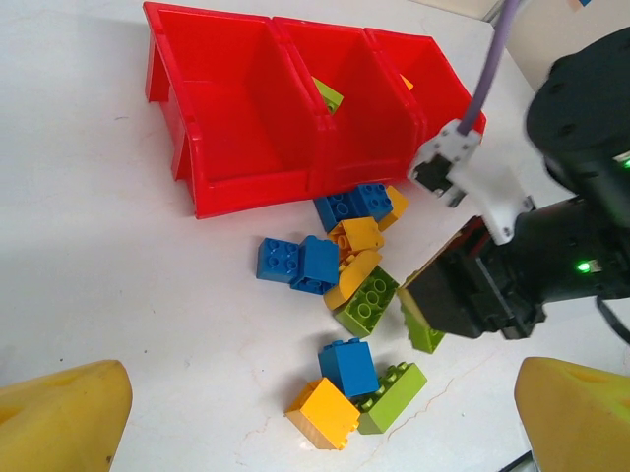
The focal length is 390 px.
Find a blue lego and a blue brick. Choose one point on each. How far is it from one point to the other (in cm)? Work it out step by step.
Blue lego: pixel (346, 364), depth: about 29.9 cm
Blue brick: pixel (318, 267), depth: about 32.6 cm
Difference across the image: about 7.6 cm
Depth difference = 32.6 - 29.9 = 2.7 cm
Distance = sqrt(difference across the image^2 + depth difference^2) = sqrt(7.6^2 + 2.7^2) = 8.1 cm
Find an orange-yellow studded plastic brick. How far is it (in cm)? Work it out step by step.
Pixel: (322, 413)
Edges: (301, 392), (345, 437)
Size in the image = sqrt((345 - 301)^2 + (437 - 392)^2) = 63 px
True size: about 4.4 cm
Distance from the camera = focal length * true size / size in the image = 390 * 4.4 / 63 = 27.2 cm
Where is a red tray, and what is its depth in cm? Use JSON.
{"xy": [259, 142], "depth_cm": 39.9}
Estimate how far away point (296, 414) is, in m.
0.28
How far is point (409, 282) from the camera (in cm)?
27.1
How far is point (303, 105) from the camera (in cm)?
34.2
